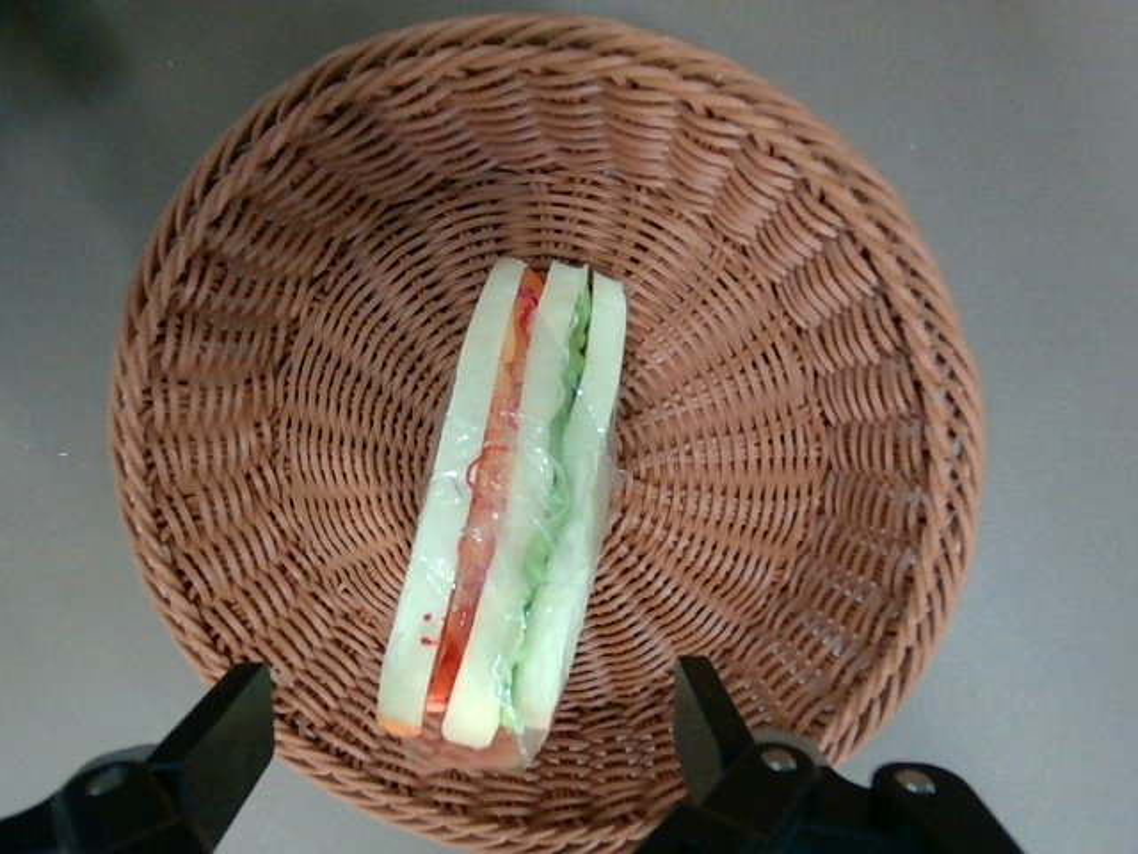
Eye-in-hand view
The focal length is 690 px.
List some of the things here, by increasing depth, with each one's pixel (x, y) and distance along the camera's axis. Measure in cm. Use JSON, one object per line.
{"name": "wrapped sandwich", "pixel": [486, 628], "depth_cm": 18.4}
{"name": "brown wicker basket", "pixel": [801, 420], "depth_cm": 25.5}

